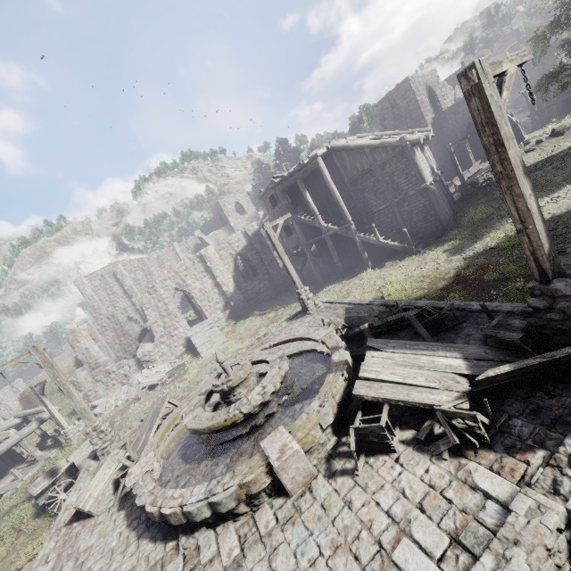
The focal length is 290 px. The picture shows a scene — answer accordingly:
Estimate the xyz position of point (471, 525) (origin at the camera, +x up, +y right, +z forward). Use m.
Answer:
(-2.79, 2.16, 3.31)

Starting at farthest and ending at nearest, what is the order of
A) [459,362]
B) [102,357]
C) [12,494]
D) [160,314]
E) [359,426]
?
[102,357] → [160,314] → [12,494] → [459,362] → [359,426]

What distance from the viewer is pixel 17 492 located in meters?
15.9

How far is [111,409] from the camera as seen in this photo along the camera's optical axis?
72.9 ft

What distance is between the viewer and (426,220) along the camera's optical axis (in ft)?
65.7

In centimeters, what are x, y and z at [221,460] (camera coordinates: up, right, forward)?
(-367, -134, 598)

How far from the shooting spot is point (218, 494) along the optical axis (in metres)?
4.87

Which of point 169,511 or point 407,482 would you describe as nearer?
point 407,482

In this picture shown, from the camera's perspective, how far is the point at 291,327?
43.9 ft

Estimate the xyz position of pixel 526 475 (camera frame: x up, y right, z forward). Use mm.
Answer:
(-2348, 2975, 3520)

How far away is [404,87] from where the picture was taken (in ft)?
93.4

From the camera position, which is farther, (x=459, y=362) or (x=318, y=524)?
(x=459, y=362)

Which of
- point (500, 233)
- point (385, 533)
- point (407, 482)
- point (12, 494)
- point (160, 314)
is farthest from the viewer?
point (160, 314)

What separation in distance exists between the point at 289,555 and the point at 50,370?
34.3ft

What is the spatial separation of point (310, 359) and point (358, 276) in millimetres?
13111

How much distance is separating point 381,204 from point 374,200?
646mm

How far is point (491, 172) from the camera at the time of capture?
23219 mm

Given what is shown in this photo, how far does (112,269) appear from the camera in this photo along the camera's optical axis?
41531mm

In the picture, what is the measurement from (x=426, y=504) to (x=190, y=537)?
414 cm

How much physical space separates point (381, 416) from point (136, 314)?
45017 millimetres

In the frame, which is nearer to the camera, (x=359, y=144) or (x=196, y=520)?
(x=196, y=520)

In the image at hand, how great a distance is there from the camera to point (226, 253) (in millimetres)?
28062

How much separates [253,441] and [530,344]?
554 cm
